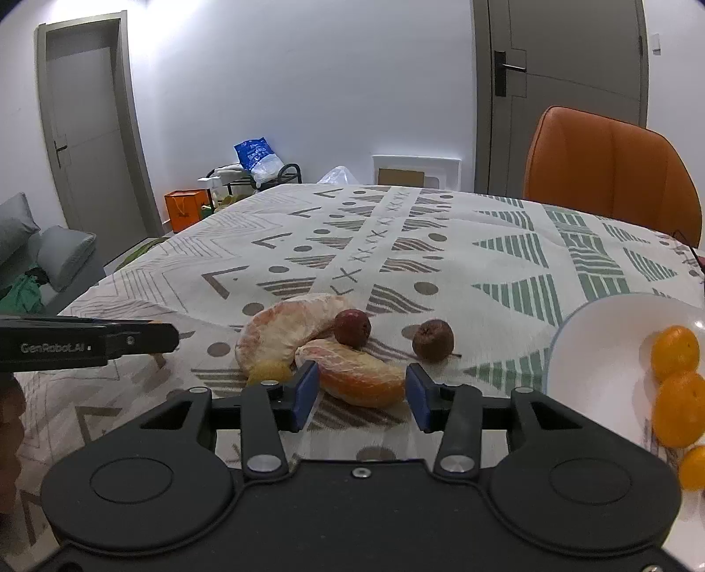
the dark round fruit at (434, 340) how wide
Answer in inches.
1.0 inches
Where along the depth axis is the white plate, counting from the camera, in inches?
5.9 inches
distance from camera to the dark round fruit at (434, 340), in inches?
7.2 inches
